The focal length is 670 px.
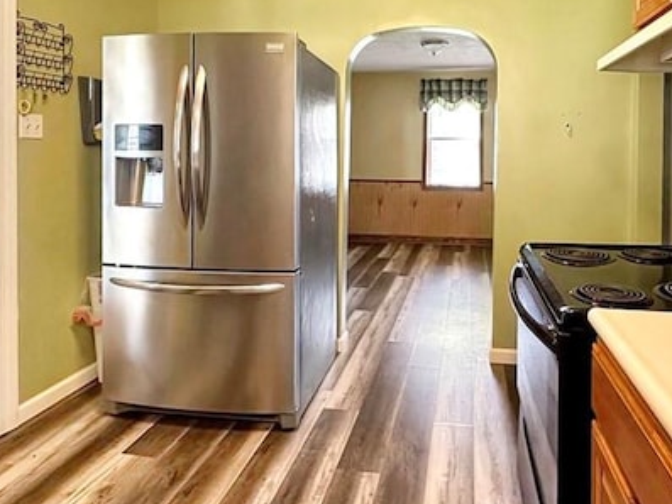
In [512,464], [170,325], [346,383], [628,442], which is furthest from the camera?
[346,383]

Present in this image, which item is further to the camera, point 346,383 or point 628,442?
point 346,383

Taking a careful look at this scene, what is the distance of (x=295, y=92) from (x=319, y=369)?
1.40 m

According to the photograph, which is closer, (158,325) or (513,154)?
(158,325)

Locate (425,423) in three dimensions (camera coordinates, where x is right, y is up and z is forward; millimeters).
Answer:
(412, -786, 3042)

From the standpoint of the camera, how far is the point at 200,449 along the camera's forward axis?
9.24 ft

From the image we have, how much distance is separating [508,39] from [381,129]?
5905 millimetres

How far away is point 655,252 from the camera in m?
2.34

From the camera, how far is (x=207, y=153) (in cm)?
293

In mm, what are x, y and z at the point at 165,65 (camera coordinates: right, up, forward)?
(-721, 795, 2957)

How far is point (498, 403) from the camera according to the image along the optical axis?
10.6 ft

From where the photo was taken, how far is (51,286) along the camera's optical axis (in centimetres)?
329

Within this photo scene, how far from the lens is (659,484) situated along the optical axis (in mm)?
889

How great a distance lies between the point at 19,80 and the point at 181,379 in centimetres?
145

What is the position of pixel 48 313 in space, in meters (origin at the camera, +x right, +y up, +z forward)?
(-1.34, -0.29, 3.27)

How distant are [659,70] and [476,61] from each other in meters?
6.02

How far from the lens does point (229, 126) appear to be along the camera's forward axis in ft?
9.58

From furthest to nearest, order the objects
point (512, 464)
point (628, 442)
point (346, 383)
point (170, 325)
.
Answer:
point (346, 383), point (170, 325), point (512, 464), point (628, 442)

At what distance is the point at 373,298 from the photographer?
5873 mm

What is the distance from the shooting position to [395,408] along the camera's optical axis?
10.6 ft

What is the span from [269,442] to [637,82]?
2641 mm

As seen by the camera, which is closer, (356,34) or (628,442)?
(628,442)

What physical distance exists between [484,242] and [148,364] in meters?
6.86
